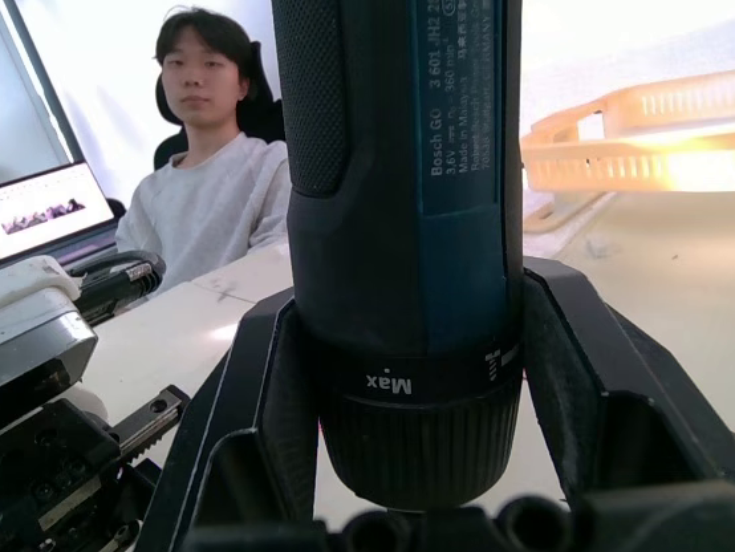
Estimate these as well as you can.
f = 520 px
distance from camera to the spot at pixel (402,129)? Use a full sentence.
From where the picture was taken, the spot at pixel (402,129) is about 0.063 m away.

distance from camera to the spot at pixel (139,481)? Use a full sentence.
From where the picture was taken, the spot at pixel (139,481) is about 0.158 m away.

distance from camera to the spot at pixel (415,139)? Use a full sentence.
From where the picture was taken, the spot at pixel (415,139) is about 0.064 m away.

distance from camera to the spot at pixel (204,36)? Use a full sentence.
From where the picture was taken, the spot at pixel (204,36) is about 0.915 m away.

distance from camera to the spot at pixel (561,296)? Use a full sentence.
From where the picture was taken, the spot at pixel (561,296) is about 0.074 m away.

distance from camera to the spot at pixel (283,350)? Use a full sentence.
From where the picture was taken, the spot at pixel (283,350) is about 0.075 m away.

